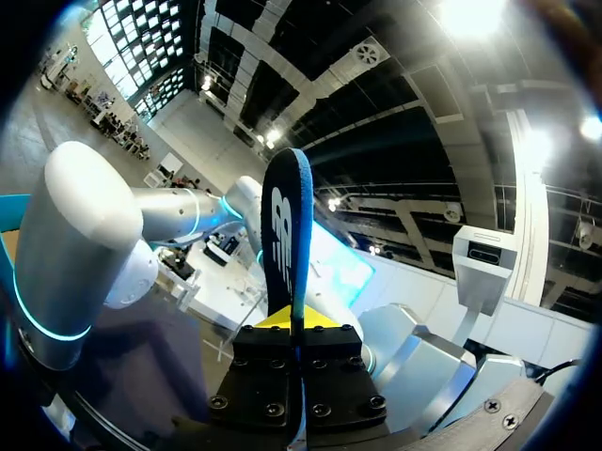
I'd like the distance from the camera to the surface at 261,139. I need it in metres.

about 7.391 metres

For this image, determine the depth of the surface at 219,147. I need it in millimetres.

about 7012 millimetres

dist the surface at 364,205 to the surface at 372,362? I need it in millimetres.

about 6948 millimetres

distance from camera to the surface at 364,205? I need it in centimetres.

about 689.0 centimetres

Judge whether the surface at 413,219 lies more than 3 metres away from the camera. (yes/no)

yes

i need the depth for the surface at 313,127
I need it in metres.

about 5.657 metres

